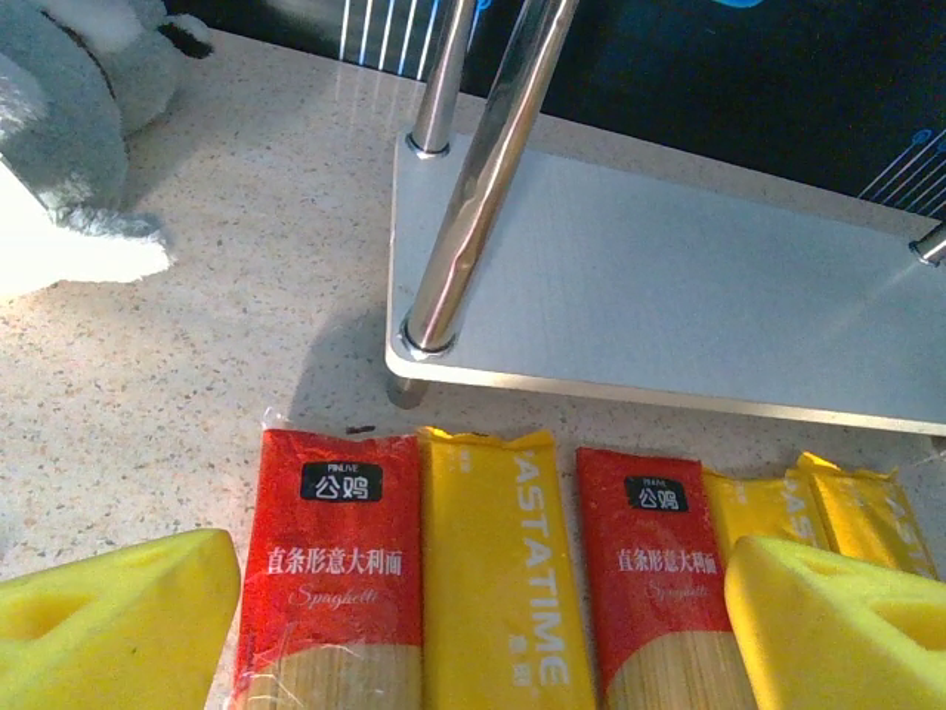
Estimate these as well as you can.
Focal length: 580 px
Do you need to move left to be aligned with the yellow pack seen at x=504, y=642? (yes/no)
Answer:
No.
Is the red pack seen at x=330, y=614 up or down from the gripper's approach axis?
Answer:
Down.
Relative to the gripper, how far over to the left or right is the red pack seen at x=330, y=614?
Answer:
Left: 0.066 metres.
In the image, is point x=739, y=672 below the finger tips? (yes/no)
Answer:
Yes.
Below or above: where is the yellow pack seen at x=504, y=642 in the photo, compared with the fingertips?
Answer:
Below.
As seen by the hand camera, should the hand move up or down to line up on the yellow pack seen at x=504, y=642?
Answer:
Down.
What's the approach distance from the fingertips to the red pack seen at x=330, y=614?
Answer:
Around 0.105 metres.
